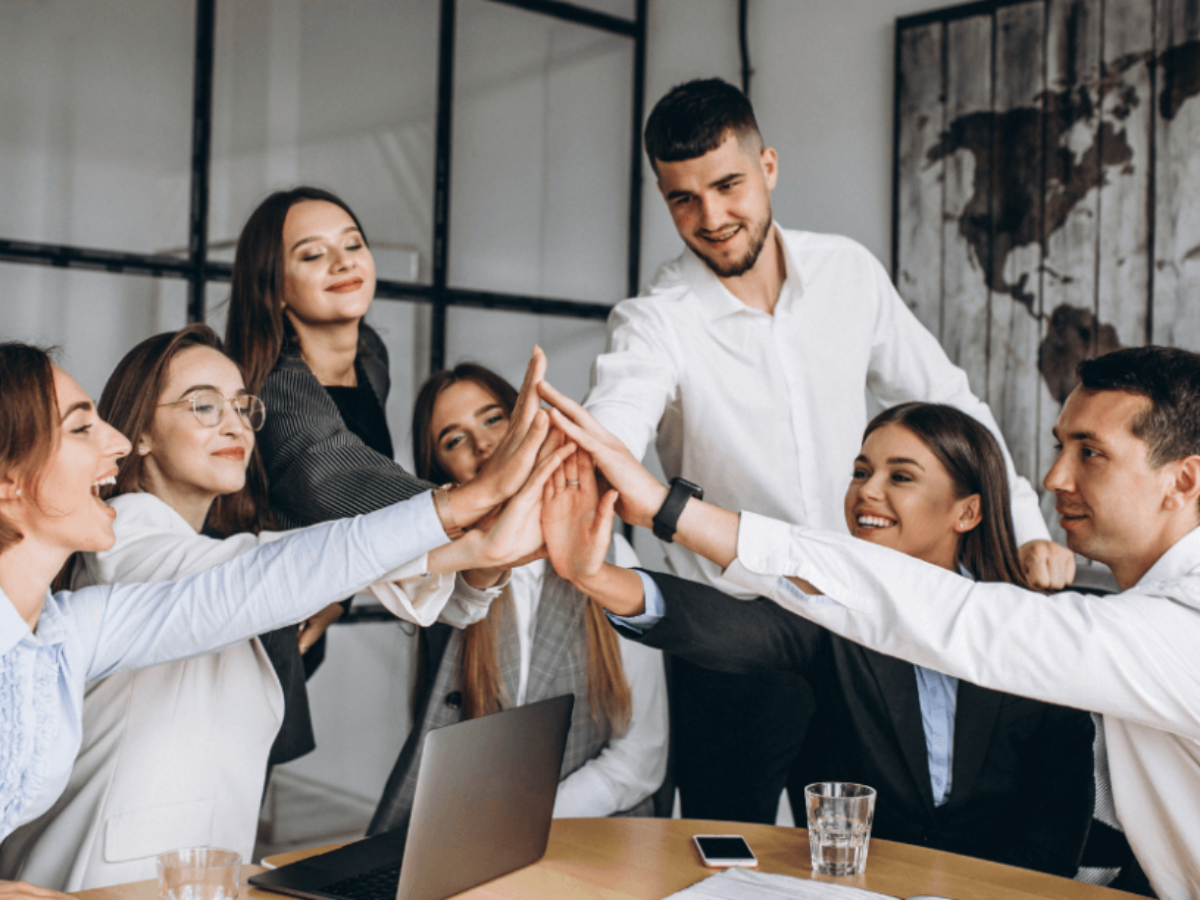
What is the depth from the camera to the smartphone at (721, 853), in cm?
157.3
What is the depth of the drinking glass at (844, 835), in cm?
151.9
